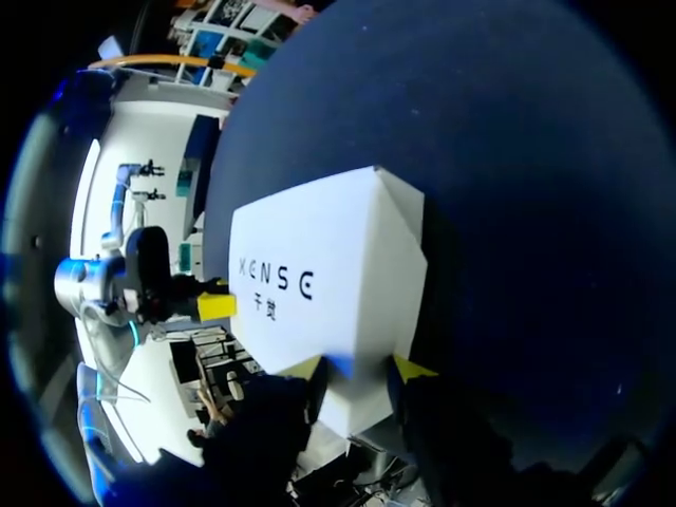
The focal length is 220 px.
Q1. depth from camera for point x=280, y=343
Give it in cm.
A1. Roughly 14 cm.

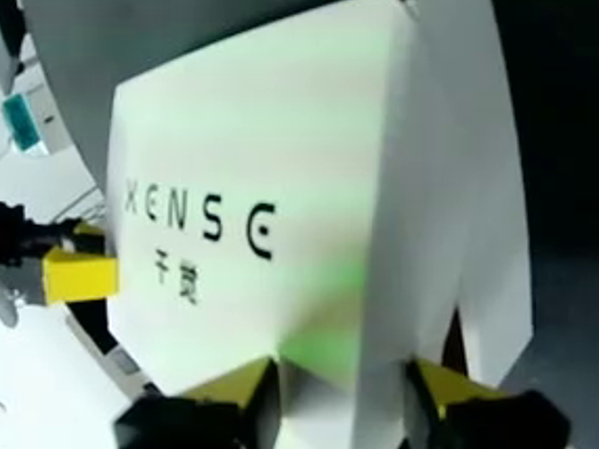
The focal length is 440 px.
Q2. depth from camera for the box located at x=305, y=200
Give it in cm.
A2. Roughly 10 cm.

